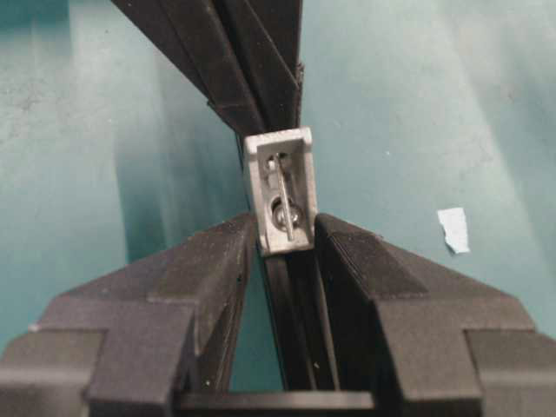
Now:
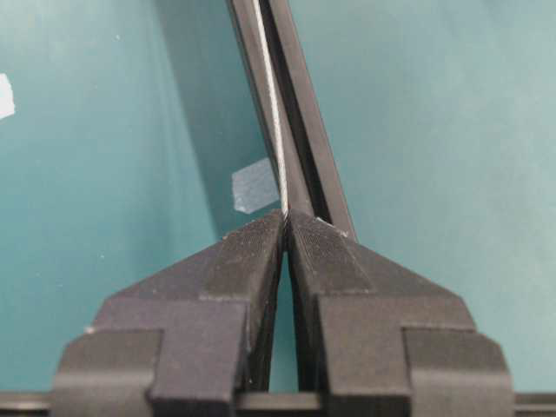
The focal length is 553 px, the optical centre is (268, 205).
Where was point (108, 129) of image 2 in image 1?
out of view
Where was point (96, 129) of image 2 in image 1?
out of view
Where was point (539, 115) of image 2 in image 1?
out of view
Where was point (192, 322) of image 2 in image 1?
moved
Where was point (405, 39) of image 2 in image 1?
out of view
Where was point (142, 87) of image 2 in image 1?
out of view
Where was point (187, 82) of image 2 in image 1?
out of view
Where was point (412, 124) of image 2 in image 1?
out of view
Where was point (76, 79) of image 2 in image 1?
out of view
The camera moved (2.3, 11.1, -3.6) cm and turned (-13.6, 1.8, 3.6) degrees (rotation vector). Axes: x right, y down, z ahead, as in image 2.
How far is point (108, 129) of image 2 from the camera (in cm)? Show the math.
Match in image 1: out of view, so can't triangulate
Depth ≈ 22.5 cm
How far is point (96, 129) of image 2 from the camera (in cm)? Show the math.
Match in image 1: out of view, so can't triangulate
Depth ≈ 22.5 cm
